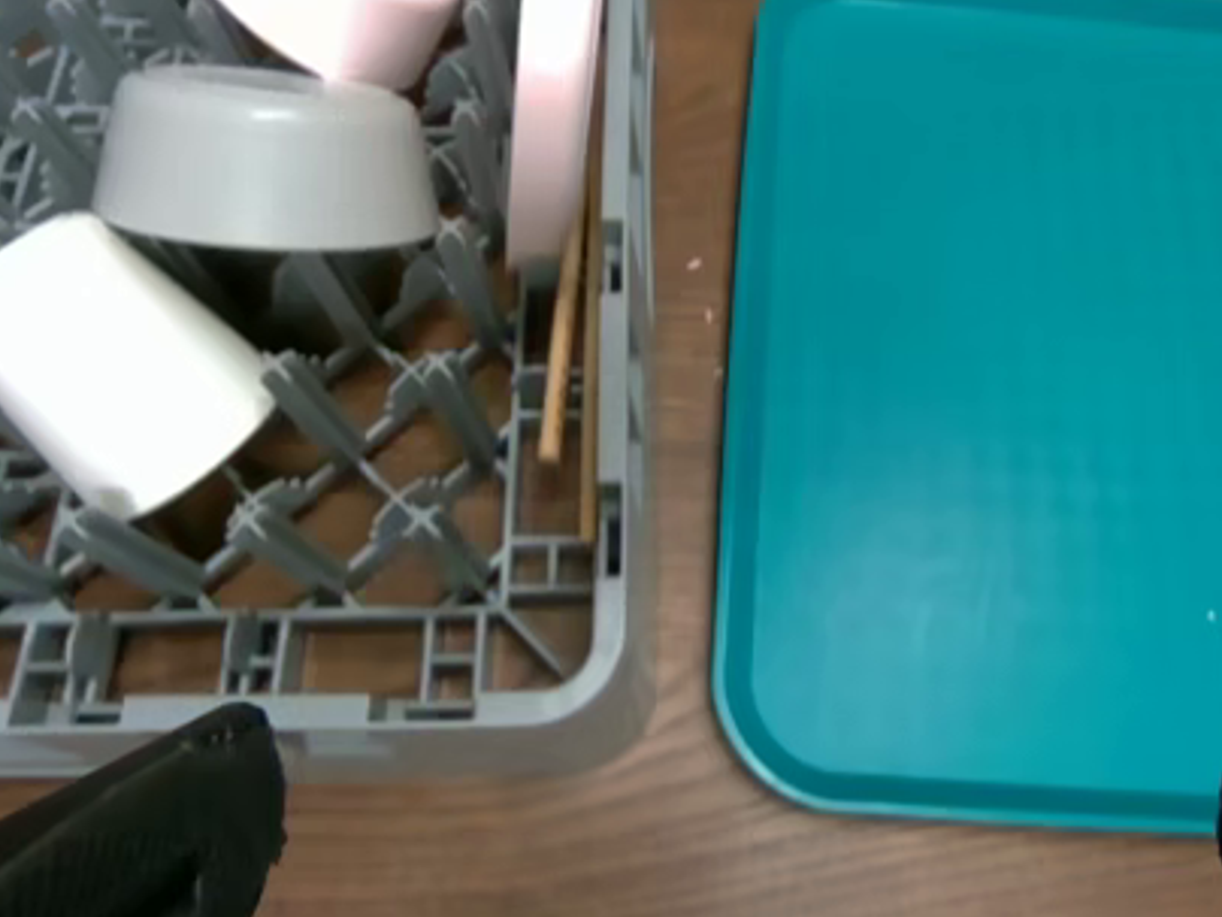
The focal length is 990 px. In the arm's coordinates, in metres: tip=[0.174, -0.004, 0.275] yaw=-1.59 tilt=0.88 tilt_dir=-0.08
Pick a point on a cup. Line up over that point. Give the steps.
Cup: pixel (119, 373)
Going straight down, the gripper lands at: (688, 825)
Offset right in the image ≈ -0.185 m
Offset up in the image ≈ 0.125 m
Image right, in the arm's axes = (cos(yaw), sin(yaw)) = (cos(-1.59), sin(-1.59)) = (-0.019, -1.000)
Image up, in the arm's axes = (-sin(yaw), cos(yaw)) = (1.000, -0.019)
Move = offset right × image right + offset up × image up = -0.185 × (-0.019, -1.000) + 0.125 × (1.000, -0.019) = (0.129, 0.183) m
Goal = tip + move = (0.174, -0.004) + (0.129, 0.183) = (0.303, 0.179) m
Length of the move = √(0.129² + 0.183²) = 0.224 m
Lined up already (within 0.02 m)? 0.224 ≥ 0.02, so no
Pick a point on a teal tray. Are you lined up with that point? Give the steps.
Teal tray: pixel (1093, 549)
Going straight down, the gripper lands at: (688, 825)
Offset right in the image ≈ 0.162 m
Offset up in the image ≈ 0.107 m
Image right, in the arm's axes = (cos(yaw), sin(yaw)) = (cos(-1.59), sin(-1.59)) = (-0.019, -1.000)
Image up, in the arm's axes = (-sin(yaw), cos(yaw)) = (1.000, -0.019)
Move = offset right × image right + offset up × image up = 0.162 × (-0.019, -1.000) + 0.107 × (1.000, -0.019) = (0.104, -0.164) m
Goal = tip + move = (0.174, -0.004) + (0.104, -0.164) = (0.278, -0.168) m
Length of the move = √(0.104² + (-0.164)²) = 0.194 m
Lined up (within 0.02 m)? 0.194 ≥ 0.02, so no
